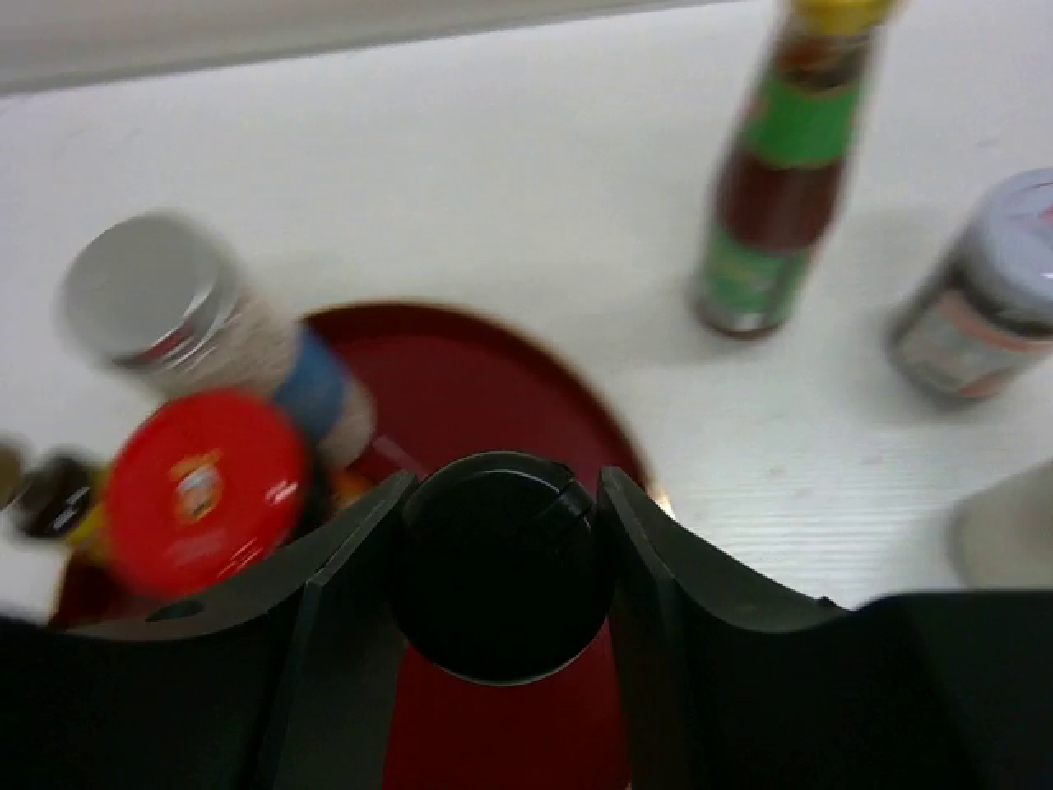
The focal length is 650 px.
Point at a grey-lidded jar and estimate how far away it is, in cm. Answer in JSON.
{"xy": [158, 303], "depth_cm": 21.2}
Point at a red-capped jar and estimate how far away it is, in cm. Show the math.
Pixel: (218, 481)
Edges: (110, 544), (296, 431)
Span in pixels = sqrt((296 - 110)^2 + (544 - 431)^2) = 218 px
True span ≈ 6.6 cm
Distance = focal length * true span / span in pixels = 650 * 6.6 / 218 = 19.7 cm
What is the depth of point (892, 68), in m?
0.394
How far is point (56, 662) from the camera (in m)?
0.041
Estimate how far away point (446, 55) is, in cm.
45.2
